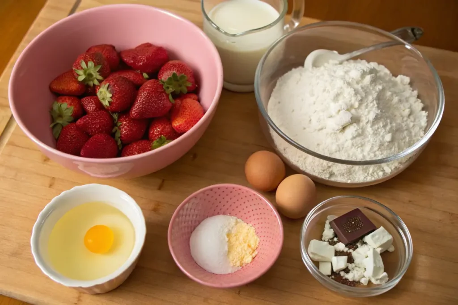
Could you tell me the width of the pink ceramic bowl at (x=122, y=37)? 24.5 centimetres
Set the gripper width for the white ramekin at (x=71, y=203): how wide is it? 11.8 centimetres
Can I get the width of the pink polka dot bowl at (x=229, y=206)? 12.0 centimetres
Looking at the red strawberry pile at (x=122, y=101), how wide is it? 16.6 centimetres
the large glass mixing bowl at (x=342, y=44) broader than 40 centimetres no
